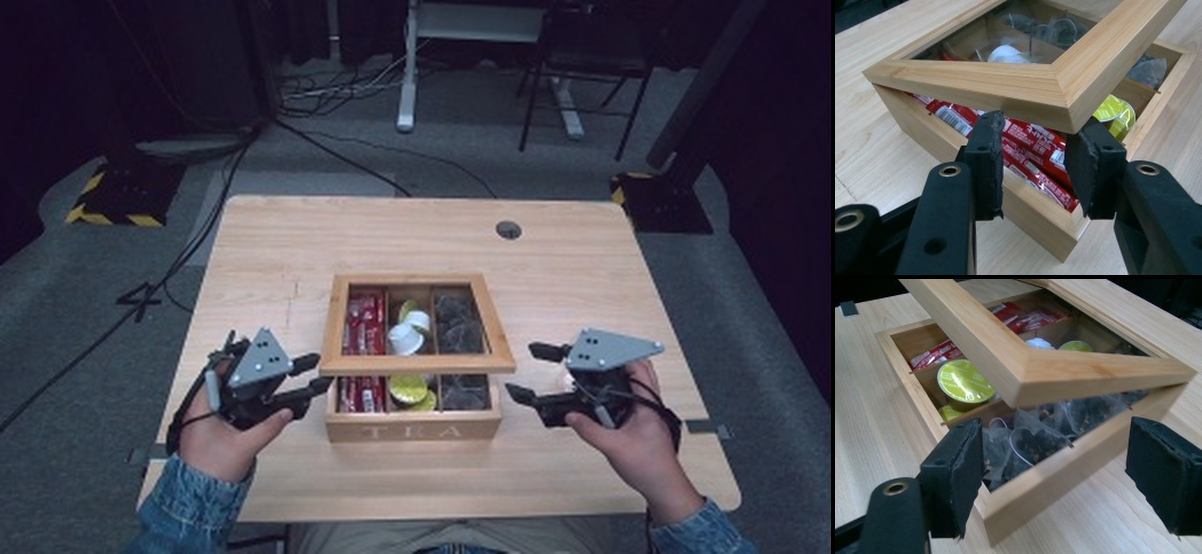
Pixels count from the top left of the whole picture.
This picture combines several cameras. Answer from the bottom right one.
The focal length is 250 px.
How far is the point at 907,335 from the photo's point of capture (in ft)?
0.898

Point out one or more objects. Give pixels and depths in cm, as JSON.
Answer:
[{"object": "lid", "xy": [1032, 369], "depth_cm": 11.9}]

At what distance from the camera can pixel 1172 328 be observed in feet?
1.425

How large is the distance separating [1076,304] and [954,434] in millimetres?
284

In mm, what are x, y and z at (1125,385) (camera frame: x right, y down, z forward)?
(73, -21, 165)

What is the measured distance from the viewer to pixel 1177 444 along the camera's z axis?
0.237 ft

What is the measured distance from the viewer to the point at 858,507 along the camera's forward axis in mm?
225

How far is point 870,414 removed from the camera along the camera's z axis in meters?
0.291

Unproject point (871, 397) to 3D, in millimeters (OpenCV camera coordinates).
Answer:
(-176, -23, 307)

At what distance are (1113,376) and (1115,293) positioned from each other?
1.503ft

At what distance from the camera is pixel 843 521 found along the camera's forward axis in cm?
21.8

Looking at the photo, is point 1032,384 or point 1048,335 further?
point 1048,335

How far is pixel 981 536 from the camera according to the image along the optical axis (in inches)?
8.30

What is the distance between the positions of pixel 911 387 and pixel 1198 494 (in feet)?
0.694

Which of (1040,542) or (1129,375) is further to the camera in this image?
(1040,542)

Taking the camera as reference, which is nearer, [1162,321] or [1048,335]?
[1048,335]

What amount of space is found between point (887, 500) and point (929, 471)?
0.45 inches

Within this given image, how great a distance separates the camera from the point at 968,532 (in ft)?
0.697
